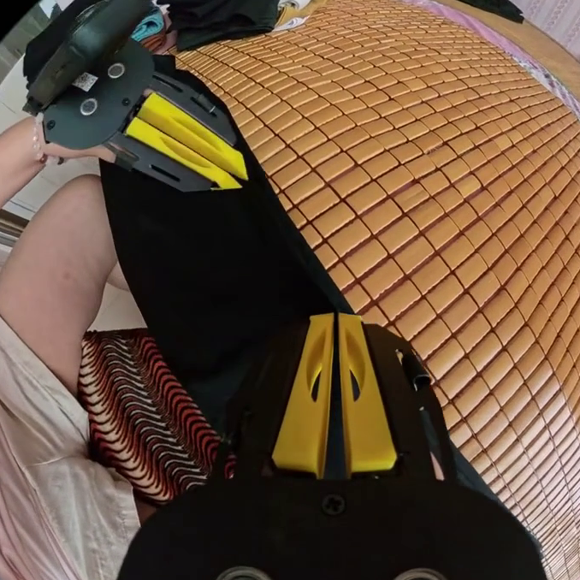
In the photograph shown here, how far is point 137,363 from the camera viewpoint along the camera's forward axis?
35.3cm

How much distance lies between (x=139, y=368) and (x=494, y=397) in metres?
0.50

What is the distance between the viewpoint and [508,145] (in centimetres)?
22.1

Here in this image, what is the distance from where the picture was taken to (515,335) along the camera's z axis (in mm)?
182

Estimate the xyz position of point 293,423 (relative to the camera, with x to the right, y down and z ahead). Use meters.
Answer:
(0.000, 0.040, 0.066)

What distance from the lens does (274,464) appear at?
5.6 centimetres

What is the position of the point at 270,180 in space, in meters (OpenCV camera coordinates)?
(-0.025, -0.123, 0.261)

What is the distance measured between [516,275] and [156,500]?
0.52 metres

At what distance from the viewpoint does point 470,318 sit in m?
0.20

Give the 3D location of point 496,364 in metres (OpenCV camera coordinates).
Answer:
(0.216, 0.076, 0.182)

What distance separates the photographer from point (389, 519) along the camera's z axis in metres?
0.03

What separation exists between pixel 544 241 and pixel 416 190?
0.627 ft

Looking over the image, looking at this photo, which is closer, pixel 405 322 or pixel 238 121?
pixel 405 322

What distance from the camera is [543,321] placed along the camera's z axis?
0.17 meters

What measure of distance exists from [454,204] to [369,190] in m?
0.10

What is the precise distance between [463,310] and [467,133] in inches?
10.05

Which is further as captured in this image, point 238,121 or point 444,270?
point 238,121

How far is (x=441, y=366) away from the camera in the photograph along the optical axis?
0.639 ft

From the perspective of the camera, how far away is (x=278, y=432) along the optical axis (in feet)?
0.21

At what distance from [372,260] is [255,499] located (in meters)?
0.22

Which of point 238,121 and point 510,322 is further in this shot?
point 238,121
